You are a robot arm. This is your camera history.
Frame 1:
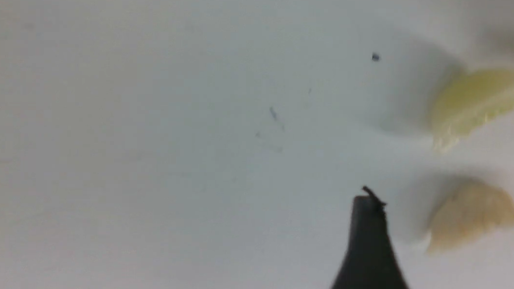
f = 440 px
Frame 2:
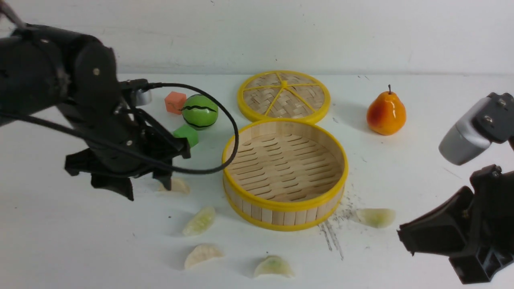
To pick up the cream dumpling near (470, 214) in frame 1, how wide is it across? Approximately 3.2 centimetres.
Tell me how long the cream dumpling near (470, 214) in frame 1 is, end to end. I make the cream dumpling near (470, 214) in frame 1 about 5.0 centimetres.
